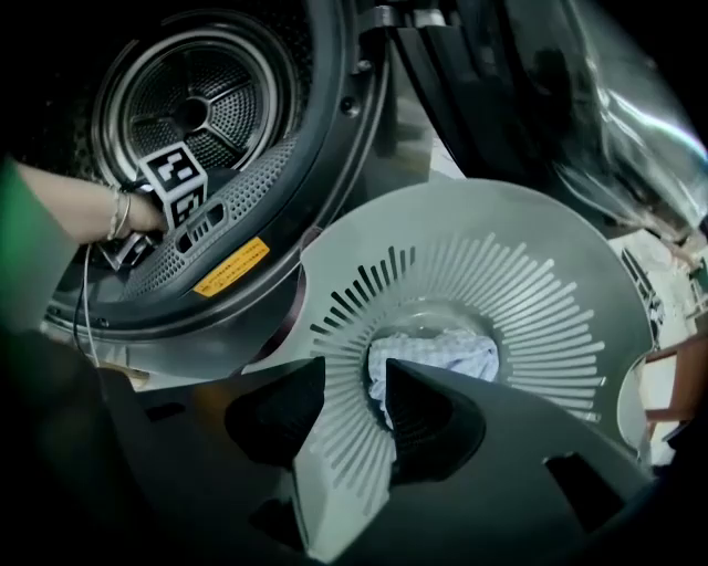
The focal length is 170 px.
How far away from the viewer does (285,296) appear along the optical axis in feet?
0.709

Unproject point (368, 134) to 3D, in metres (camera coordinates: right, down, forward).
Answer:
(0.013, -0.134, 0.125)

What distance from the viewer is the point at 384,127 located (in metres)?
0.133

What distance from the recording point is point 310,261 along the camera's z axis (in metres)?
0.129

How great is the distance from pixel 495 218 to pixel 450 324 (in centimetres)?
25.3

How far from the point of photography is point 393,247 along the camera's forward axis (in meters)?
0.178

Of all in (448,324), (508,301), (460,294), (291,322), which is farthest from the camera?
(448,324)

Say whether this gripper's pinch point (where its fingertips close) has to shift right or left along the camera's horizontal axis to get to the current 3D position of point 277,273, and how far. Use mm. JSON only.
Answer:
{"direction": "left", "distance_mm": 87}

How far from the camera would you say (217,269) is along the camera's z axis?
0.490 feet

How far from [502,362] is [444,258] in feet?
0.858

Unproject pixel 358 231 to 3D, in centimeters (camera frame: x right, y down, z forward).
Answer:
(0.3, -4.1, 14.0)

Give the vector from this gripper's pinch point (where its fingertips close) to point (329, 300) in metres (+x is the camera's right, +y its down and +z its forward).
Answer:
(-0.020, -0.031, 0.064)

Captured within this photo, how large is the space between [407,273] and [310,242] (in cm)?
15.6

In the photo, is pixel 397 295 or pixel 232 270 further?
pixel 397 295

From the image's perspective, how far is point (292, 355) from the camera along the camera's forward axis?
5.61 inches

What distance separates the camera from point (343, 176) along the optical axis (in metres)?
0.153

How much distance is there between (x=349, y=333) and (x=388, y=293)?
0.292 feet

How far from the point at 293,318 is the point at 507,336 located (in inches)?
14.20

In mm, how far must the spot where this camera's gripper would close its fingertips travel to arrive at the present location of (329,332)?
94

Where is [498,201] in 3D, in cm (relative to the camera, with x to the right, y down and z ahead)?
(13.4, -7.3, 11.9)

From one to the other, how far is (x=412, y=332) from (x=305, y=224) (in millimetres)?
299

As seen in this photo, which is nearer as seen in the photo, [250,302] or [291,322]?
[291,322]

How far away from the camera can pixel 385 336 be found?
0.336 metres

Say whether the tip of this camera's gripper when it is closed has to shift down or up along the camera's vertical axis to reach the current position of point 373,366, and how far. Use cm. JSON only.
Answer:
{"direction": "down", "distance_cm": 10.3}

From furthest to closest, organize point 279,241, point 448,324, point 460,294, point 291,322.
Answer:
point 448,324 → point 460,294 → point 279,241 → point 291,322

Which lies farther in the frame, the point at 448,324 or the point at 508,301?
the point at 448,324

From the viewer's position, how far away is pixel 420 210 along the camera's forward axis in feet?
0.467
